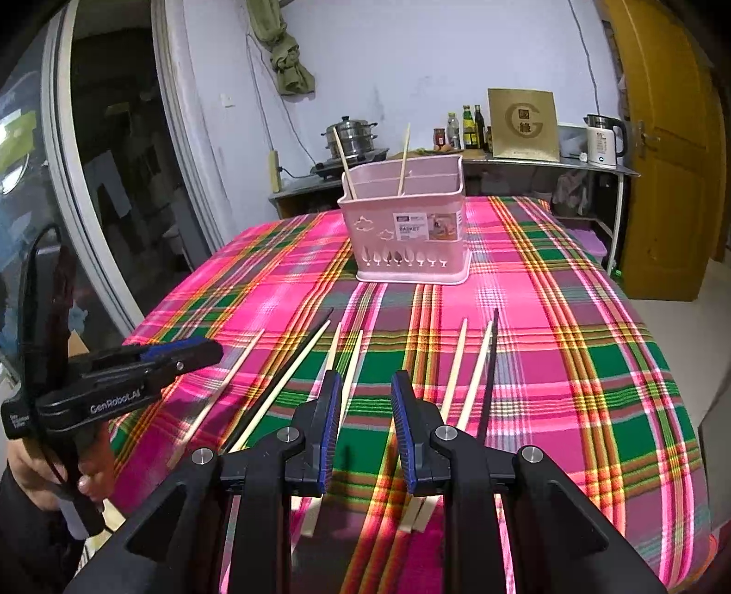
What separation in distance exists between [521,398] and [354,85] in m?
1.77

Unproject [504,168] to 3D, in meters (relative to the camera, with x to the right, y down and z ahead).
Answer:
(0.734, -0.687, 1.265)

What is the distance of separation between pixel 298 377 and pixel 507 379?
0.18m

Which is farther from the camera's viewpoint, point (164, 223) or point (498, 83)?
point (164, 223)

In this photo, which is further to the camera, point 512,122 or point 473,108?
point 473,108

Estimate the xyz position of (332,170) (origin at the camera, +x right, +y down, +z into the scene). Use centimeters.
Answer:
(-15.8, -60.7, 127.1)

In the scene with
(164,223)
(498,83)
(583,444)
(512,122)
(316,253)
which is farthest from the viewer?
(164,223)

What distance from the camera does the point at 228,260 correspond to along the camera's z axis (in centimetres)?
57.7

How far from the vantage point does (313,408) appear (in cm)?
9.3

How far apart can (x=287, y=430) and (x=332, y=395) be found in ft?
0.09

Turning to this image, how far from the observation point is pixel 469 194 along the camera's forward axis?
1399 mm

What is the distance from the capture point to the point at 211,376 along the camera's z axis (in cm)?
27.2

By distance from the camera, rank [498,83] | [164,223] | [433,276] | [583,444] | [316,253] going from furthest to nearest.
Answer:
1. [164,223]
2. [498,83]
3. [316,253]
4. [433,276]
5. [583,444]

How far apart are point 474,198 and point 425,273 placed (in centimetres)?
38.3

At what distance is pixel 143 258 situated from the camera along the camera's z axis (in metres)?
2.56

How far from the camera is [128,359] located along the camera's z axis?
0.16 metres

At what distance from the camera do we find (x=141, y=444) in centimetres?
19.6

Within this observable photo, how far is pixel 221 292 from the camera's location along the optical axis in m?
0.45

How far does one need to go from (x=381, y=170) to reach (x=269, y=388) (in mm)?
310

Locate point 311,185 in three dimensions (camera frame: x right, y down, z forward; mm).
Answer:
(-264, -550, 1314)

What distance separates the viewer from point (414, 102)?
4.293 feet

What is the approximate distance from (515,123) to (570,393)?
1137 mm

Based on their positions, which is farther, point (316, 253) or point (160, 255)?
point (160, 255)
